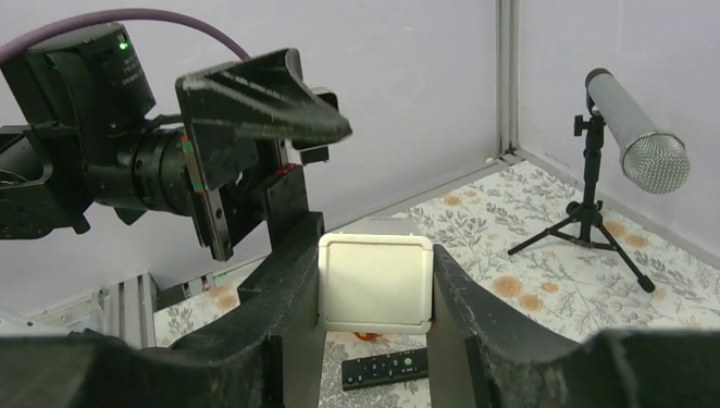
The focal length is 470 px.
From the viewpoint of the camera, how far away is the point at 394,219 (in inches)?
31.71

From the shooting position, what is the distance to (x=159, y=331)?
26.92 inches

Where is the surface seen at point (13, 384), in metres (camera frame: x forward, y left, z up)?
(0.033, 0.024, -0.012)

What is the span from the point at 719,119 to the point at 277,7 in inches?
23.89

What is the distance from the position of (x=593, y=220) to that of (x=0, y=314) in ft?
2.24

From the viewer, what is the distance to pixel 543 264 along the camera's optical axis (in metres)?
0.66

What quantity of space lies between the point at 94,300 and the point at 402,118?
599 mm

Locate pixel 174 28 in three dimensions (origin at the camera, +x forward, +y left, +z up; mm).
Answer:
(643, 252, 239)

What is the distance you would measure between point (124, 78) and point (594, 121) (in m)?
0.51

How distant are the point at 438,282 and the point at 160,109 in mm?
668

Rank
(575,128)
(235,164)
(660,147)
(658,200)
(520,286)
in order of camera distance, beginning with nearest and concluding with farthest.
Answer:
(235,164), (660,147), (575,128), (520,286), (658,200)

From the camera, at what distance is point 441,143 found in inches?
36.12

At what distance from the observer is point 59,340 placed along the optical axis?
35mm

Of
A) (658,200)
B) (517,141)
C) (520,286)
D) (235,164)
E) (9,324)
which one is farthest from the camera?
(517,141)

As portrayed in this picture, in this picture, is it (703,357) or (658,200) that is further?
(658,200)

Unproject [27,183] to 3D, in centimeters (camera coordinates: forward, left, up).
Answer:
(30.7, 21.3, 1.3)

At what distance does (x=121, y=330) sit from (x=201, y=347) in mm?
724

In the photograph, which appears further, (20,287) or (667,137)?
(20,287)

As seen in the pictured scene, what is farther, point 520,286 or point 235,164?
point 520,286

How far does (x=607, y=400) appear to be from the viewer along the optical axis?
36 mm

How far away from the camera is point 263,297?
0.10 meters

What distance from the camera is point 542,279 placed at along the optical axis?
638 millimetres

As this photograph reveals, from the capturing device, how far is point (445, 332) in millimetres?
98
